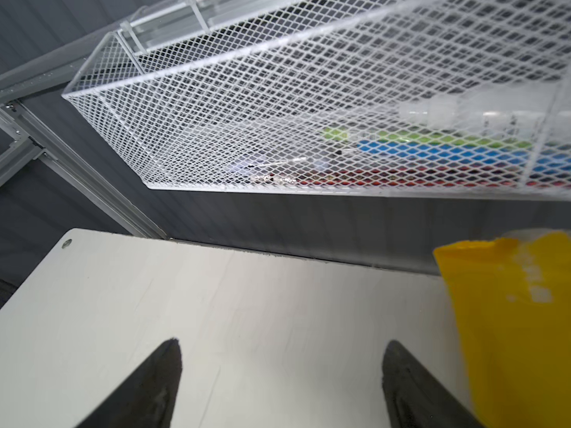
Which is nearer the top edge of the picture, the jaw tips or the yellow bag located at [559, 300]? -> the yellow bag located at [559, 300]
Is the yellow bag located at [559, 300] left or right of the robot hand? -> right
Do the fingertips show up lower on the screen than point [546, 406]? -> no
